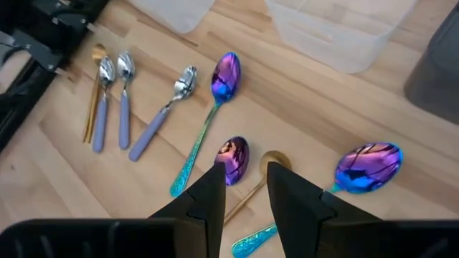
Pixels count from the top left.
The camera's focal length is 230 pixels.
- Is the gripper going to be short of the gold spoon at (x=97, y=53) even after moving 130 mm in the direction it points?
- Yes
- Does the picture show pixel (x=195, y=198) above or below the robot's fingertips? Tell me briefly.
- Pixel (x=195, y=198) appears below the robot's fingertips in the picture.
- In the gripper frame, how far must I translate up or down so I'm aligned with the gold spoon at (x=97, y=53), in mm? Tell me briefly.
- Approximately 38 mm up.
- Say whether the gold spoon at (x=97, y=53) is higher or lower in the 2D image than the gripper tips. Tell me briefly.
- The gold spoon at (x=97, y=53) is higher in the 2D image.
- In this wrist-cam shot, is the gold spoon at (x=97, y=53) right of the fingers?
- No
